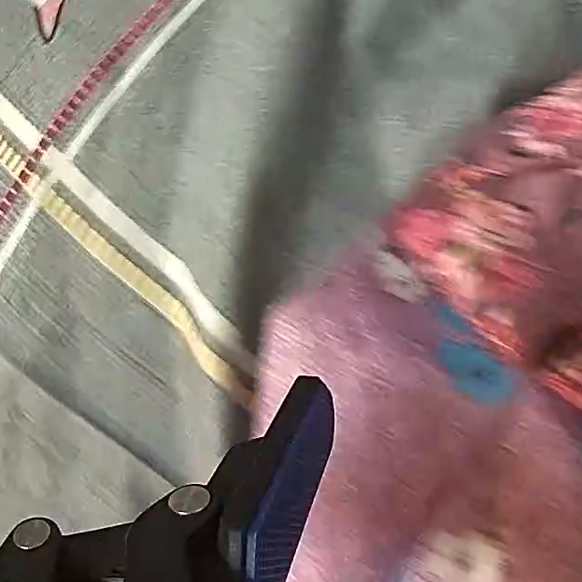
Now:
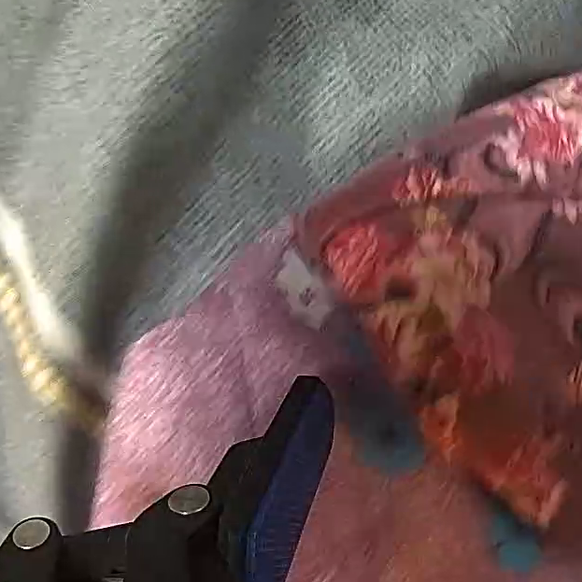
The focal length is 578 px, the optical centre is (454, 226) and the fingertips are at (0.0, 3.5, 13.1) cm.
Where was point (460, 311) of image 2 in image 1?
[523, 264]
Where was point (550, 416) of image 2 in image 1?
out of view
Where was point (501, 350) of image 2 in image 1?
[558, 293]
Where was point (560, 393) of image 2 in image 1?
out of view
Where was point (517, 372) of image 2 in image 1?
[577, 309]
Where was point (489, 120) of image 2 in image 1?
[506, 116]
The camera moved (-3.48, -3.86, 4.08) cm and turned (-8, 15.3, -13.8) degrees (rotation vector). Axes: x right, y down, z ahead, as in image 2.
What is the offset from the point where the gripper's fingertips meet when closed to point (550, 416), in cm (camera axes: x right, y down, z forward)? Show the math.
Match in image 1: out of view, so can't triangulate
Depth ≈ 17.8 cm
Right of the camera ≈ 3.1 cm
Down from the camera ≈ 6.1 cm
Offset = (right, down, depth) - fingertips = (3.1, 6.1, 17.8) - (0.0, 3.5, 13.1) = (3.1, 2.6, 4.7) cm
Between the fingers? no
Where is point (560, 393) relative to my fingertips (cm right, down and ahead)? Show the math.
Match in image 1: out of view, so can't triangulate
Depth ≈ 18.0 cm
Right of the camera ≈ 3.4 cm
Down from the camera ≈ 5.4 cm
Offset = (right, down, depth) - fingertips = (3.4, 5.4, 18.0) - (0.0, 3.5, 13.1) = (3.4, 1.9, 4.9) cm
Between the fingers? no
